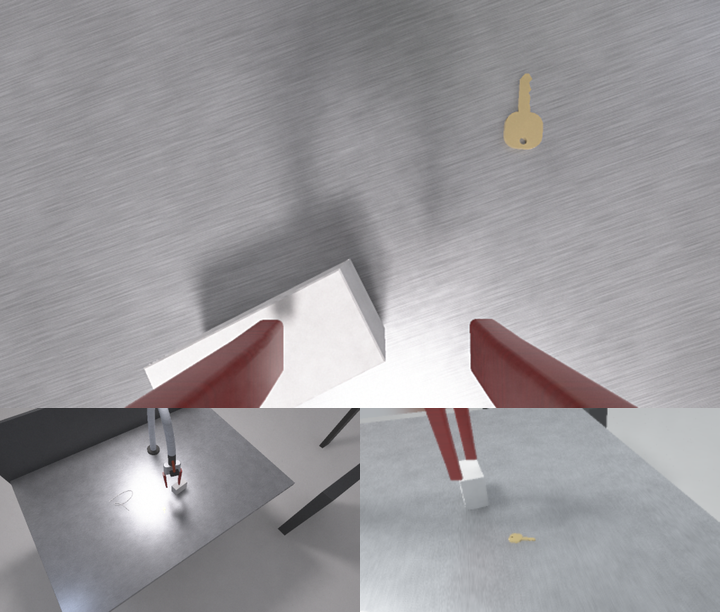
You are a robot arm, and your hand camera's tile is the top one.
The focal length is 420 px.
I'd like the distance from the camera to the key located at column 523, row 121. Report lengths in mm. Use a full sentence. Along the camera's viewing axis, the key located at column 523, row 121 is 237 millimetres out.
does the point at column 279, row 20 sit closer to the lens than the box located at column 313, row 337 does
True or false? False.
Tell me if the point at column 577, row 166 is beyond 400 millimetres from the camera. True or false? False.
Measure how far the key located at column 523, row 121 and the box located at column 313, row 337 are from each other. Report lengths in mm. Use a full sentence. As the crow flies, the key located at column 523, row 121 to the box located at column 313, row 337 is 163 millimetres.
